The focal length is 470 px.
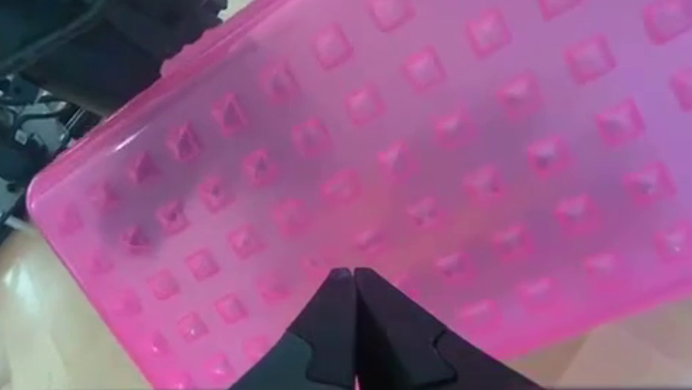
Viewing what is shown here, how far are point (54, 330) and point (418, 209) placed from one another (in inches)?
14.43

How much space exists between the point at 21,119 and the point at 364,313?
555mm

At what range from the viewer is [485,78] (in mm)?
108

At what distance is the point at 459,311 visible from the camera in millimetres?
124

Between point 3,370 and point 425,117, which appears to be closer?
point 425,117

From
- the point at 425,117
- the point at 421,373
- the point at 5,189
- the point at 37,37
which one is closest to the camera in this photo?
the point at 421,373

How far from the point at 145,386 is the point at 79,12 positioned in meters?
0.218

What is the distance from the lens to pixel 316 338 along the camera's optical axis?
6.9cm

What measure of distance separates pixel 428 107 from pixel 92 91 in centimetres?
16.1

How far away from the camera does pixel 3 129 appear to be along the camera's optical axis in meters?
0.476

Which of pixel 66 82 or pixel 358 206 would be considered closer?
pixel 358 206

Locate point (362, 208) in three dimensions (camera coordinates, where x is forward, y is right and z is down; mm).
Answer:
(119, 4, 3)

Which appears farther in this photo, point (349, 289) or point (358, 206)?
point (358, 206)

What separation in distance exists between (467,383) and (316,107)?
7.4 cm

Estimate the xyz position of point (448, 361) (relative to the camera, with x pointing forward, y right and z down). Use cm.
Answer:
(6.3, 1.4, 2.2)

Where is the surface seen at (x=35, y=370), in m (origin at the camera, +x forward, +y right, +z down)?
(0.346, -0.243, 0.137)

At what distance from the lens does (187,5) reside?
20.0cm

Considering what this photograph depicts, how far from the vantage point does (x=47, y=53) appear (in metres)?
0.183

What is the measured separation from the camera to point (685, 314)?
0.169 m

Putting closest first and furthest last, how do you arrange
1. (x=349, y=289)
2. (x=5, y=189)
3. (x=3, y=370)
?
(x=349, y=289) → (x=3, y=370) → (x=5, y=189)

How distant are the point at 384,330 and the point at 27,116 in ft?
1.863

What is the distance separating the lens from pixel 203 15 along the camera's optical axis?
210 millimetres

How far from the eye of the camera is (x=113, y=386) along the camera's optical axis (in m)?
0.297
